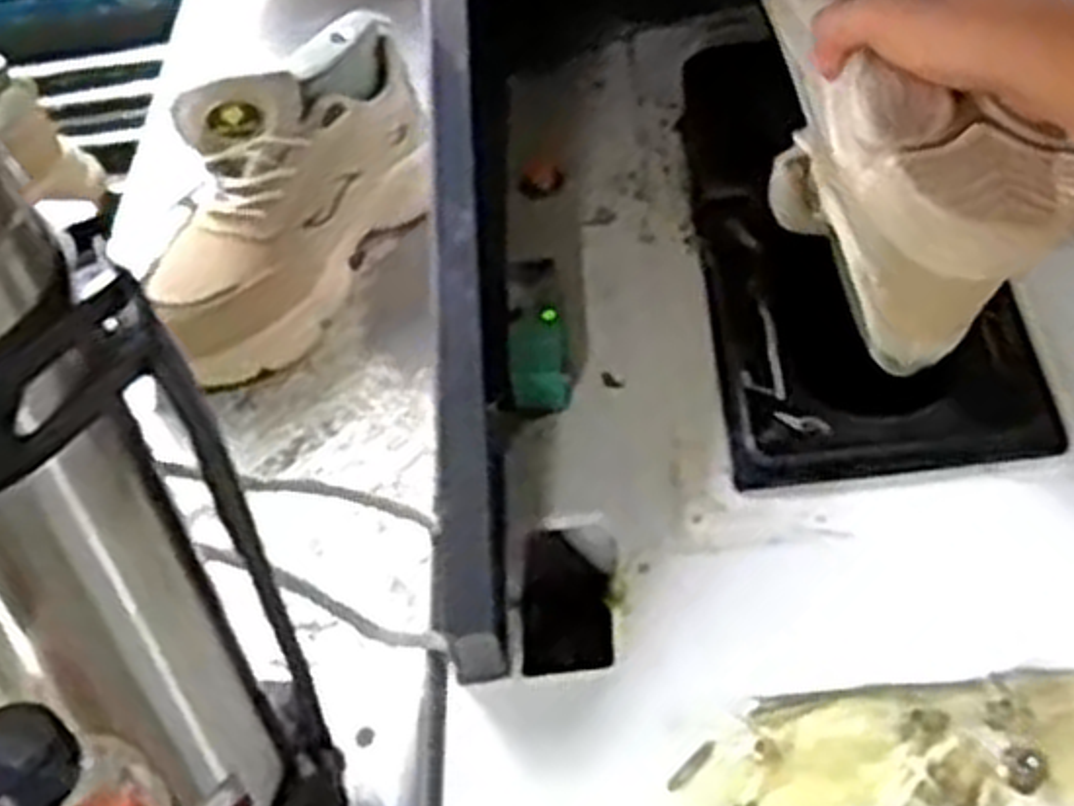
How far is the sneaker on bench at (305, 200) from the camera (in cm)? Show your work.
Edge pixels: (372, 13), (209, 389)
Real span: about 27.0 cm
Span in pixels = sqrt((372 - 209)^2 + (389 - 13)^2) = 410 px
Focal length: about 1490 px
Depth = focal length * real span / span in pixels = 1490 * 27.0 / 410 = 98.1 cm
